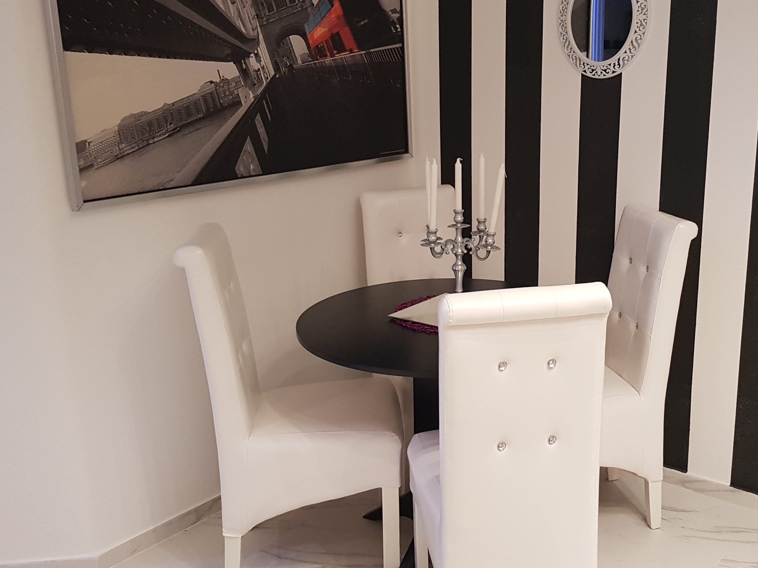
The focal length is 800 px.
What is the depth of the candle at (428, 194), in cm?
249.0
